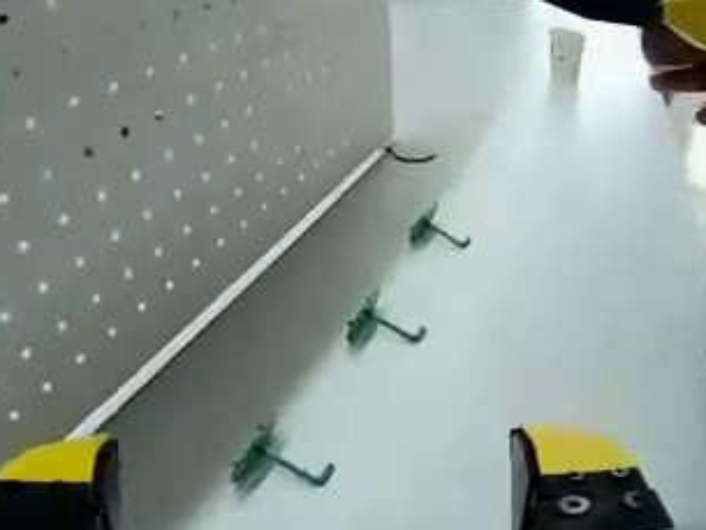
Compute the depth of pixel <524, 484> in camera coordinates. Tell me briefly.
The estimated depth of pixel <524, 484> from the camera is 9.3 cm.
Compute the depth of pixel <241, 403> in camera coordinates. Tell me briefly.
The estimated depth of pixel <241, 403> from the camera is 28.0 cm.
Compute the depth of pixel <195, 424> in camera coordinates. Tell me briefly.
The estimated depth of pixel <195, 424> from the camera is 26.7 cm.
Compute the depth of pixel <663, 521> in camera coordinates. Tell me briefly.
The estimated depth of pixel <663, 521> from the camera is 6.7 cm.
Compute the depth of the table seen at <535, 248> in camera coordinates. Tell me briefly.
The estimated depth of the table seen at <535, 248> from the camera is 38.6 cm.
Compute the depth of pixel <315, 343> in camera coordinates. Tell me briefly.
The estimated depth of pixel <315, 343> from the camera is 32.0 cm.
